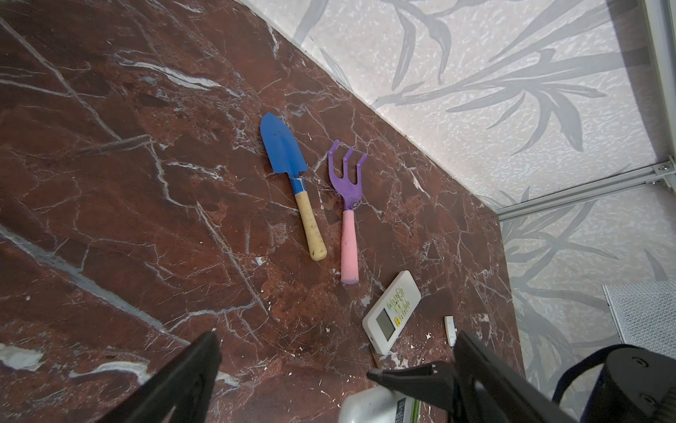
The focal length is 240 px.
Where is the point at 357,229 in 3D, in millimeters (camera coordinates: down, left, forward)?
(29, -34, 392)

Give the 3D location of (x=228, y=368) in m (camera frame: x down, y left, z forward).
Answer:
(0.146, 0.108, 0.236)

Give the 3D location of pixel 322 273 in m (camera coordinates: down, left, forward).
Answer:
(0.081, 0.020, 0.329)

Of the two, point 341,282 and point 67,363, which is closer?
point 67,363

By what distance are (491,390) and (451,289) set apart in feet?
1.61

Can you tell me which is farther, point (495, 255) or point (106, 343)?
point (495, 255)

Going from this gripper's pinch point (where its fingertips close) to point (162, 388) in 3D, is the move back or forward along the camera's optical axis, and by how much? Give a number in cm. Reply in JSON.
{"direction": "back", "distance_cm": 2.8}

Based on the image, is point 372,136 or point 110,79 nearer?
point 110,79

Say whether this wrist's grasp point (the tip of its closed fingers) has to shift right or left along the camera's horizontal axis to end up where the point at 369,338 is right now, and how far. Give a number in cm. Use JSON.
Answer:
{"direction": "right", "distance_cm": 4.8}

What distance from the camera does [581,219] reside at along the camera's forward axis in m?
0.67

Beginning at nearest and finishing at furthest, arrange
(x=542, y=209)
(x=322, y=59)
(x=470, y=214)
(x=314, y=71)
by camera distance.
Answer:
(x=314, y=71)
(x=322, y=59)
(x=470, y=214)
(x=542, y=209)

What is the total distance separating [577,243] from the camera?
65.6cm

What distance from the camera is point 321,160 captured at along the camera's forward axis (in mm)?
386

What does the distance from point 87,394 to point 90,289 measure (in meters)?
0.07

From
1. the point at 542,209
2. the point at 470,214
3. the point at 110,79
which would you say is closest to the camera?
the point at 110,79

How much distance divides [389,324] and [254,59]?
428mm

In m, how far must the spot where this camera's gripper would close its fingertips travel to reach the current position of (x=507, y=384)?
0.06

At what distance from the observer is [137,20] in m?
0.28

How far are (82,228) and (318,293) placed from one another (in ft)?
0.79

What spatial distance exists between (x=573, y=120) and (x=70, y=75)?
83.0 centimetres

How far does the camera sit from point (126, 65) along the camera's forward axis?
0.843 feet

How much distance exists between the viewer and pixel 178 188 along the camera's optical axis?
9.97 inches

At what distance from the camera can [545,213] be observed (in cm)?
73.7

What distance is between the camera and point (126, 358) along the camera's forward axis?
0.20m

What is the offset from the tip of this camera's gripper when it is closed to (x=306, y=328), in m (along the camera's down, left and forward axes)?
(0.085, 0.037, 0.200)

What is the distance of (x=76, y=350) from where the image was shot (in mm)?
182
